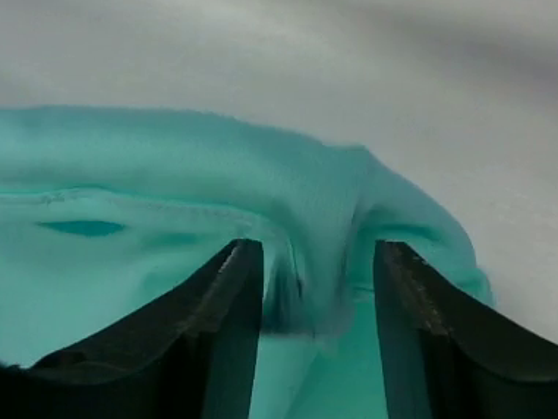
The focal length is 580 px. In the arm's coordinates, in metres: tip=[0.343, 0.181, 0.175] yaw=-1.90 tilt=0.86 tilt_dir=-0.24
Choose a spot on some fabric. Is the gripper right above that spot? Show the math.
Fabric: pixel (5, 189)
Going straight down, the gripper lands at: (357, 209)
Gap right in the image ≈ -0.174 m
Gap up in the image ≈ 0.014 m
Image right, in the arm's axes = (cos(yaw), sin(yaw)) = (cos(-1.90), sin(-1.90)) = (-0.323, -0.946)
Image up, in the arm's axes = (-sin(yaw), cos(yaw)) = (0.946, -0.323)
Move = gap right × image right + gap up × image up = -0.174 × (-0.323, -0.946) + 0.014 × (0.946, -0.323) = (0.069, 0.160) m
New position = tip + move = (0.343, 0.181) + (0.069, 0.160) = (0.412, 0.341) m
Distance to move = √(0.069² + 0.160²) = 0.174 m
Lined up (within 0.02 m)? 0.174 ≥ 0.02, so no
